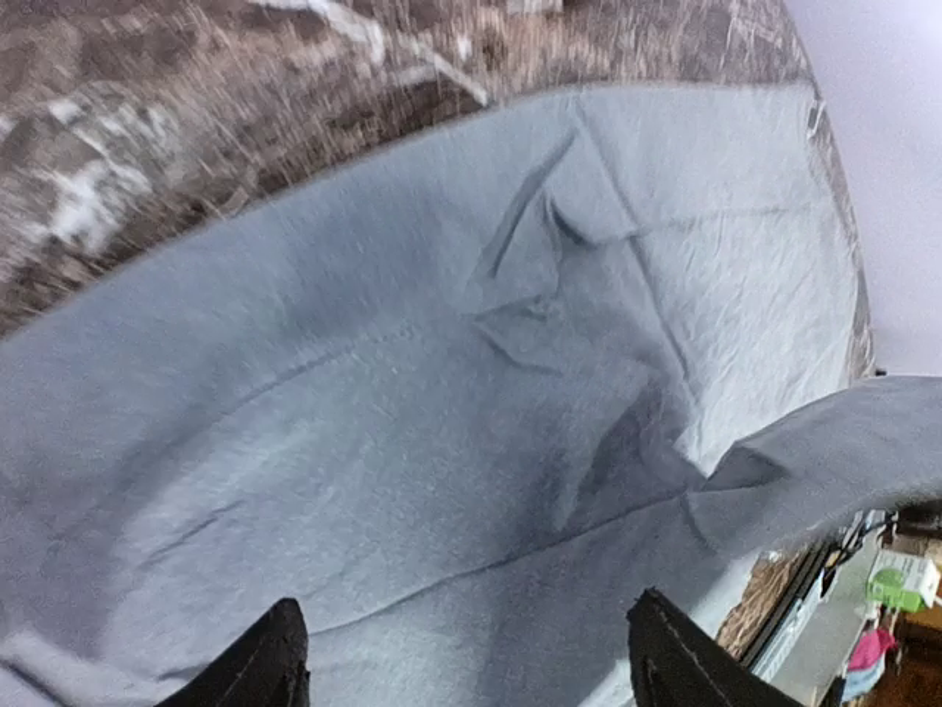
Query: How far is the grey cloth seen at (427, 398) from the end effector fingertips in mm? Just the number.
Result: 93
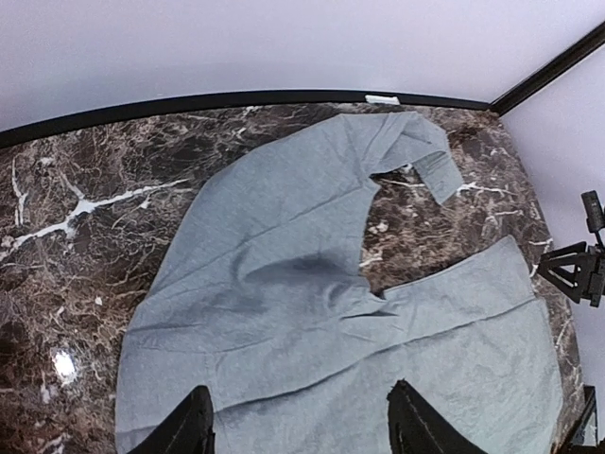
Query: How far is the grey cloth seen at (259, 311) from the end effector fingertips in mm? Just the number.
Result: 183
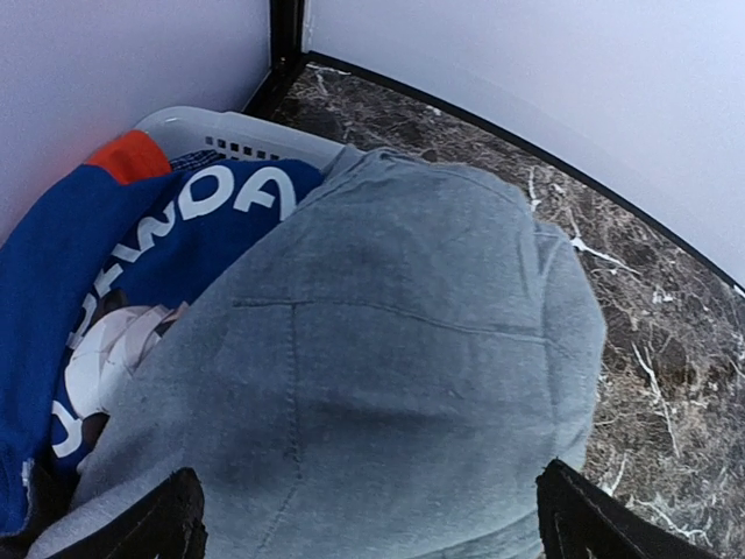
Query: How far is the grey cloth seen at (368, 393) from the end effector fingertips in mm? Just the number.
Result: 37
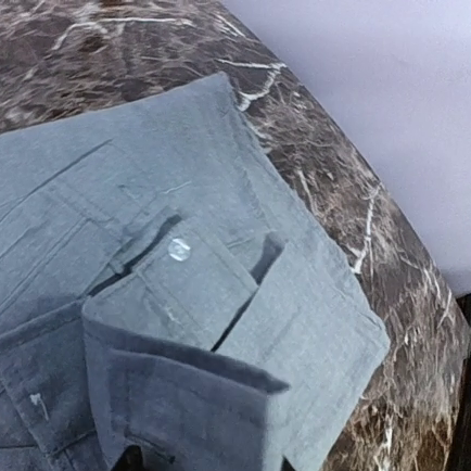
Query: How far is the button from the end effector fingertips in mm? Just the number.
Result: 111
